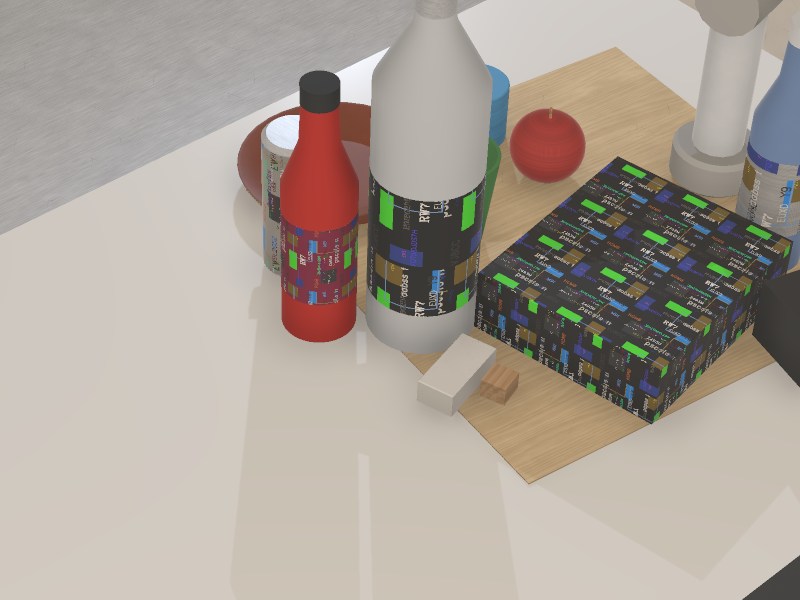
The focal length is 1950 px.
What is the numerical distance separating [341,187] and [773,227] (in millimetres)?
374

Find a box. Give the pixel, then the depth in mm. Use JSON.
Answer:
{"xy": [630, 287], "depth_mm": 1518}

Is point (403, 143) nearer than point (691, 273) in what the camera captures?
Yes

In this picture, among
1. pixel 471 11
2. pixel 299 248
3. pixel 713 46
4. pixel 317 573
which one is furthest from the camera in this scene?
pixel 471 11

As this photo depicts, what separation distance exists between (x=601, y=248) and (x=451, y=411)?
0.187 m

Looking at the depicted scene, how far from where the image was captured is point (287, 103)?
1781 millimetres

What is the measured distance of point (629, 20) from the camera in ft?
6.230

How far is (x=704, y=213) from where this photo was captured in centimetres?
158.8

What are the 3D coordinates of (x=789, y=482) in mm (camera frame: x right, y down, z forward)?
(289, 136, 1451)

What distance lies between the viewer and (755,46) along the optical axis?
5.285 feet

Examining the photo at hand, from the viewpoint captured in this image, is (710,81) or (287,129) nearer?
(287,129)

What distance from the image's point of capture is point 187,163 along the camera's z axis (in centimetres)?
171.2

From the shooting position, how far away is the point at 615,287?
1517 mm

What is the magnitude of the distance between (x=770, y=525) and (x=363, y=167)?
0.502m

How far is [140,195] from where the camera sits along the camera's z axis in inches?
66.01

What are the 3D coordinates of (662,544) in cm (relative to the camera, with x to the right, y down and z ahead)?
(18.9, 17.6, 140.2)

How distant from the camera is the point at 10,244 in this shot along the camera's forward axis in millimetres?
1624

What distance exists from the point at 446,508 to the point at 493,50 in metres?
0.584
